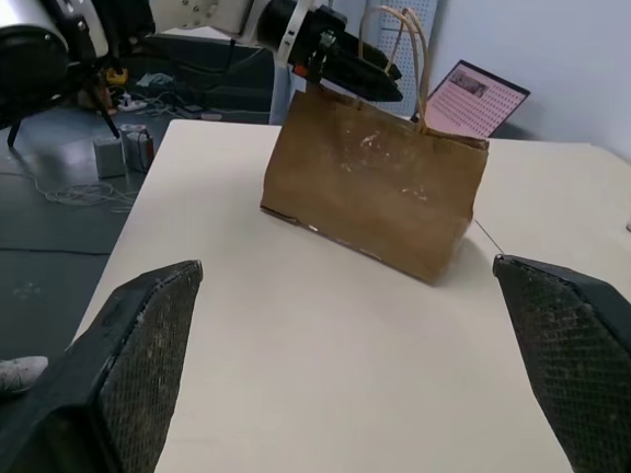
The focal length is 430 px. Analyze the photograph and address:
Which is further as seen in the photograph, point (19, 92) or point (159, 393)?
point (19, 92)

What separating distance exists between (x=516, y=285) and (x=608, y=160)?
0.78 m

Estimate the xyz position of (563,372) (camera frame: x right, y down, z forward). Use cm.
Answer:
(4.4, 2.4, 7.7)

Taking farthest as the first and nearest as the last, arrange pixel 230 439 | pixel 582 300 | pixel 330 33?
pixel 330 33 > pixel 230 439 > pixel 582 300

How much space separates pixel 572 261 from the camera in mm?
442

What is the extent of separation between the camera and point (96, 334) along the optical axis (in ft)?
0.21

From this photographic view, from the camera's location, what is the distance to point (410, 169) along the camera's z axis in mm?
382

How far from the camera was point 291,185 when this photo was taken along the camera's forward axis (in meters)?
0.43

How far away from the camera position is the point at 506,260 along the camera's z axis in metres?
0.10

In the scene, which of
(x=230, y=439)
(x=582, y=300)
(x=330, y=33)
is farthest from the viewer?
(x=330, y=33)

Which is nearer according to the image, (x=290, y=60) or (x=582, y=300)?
(x=582, y=300)

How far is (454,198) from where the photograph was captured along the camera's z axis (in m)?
0.37

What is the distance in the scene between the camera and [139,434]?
6.7 centimetres

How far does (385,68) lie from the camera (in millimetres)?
388

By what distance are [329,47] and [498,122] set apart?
660mm

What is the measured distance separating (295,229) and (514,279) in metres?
0.34

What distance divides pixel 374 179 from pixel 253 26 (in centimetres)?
17.4

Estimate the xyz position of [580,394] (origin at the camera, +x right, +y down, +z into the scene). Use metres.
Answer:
(0.044, 0.026, 0.073)

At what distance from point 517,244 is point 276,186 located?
10.14 inches

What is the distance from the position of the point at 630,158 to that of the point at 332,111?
607 millimetres

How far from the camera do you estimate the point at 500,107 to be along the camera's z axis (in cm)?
91.9

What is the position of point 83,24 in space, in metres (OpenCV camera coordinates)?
(-0.164, -0.150, 0.296)
